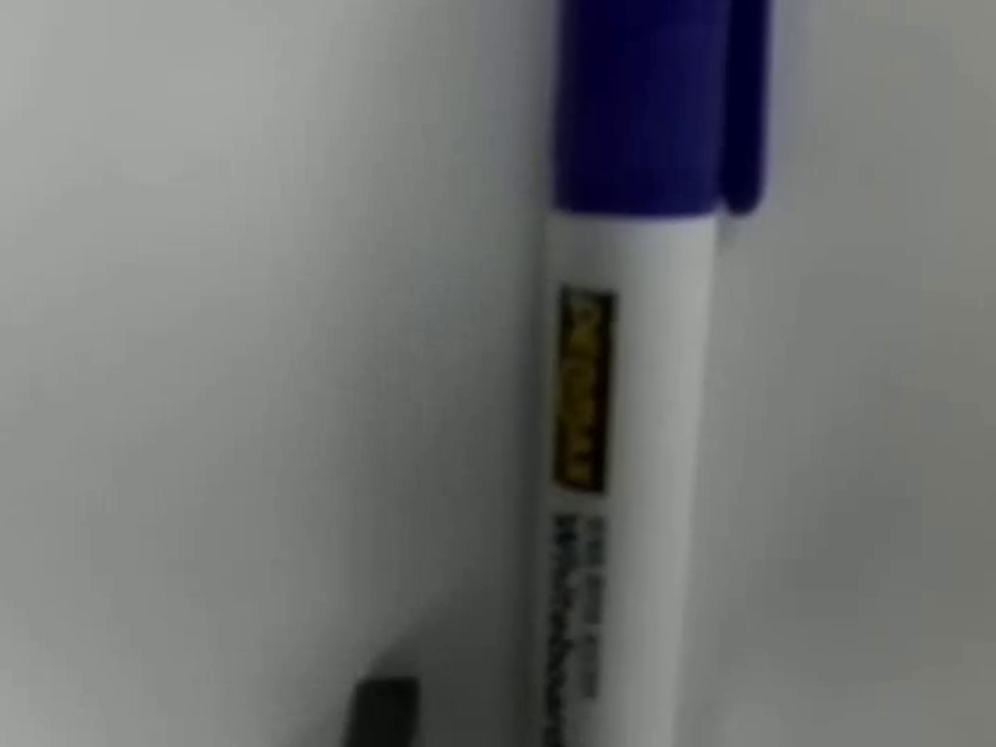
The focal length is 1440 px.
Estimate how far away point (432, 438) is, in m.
0.151
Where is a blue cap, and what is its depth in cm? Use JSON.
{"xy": [661, 97], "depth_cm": 12.7}
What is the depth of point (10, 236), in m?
0.145
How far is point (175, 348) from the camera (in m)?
0.148
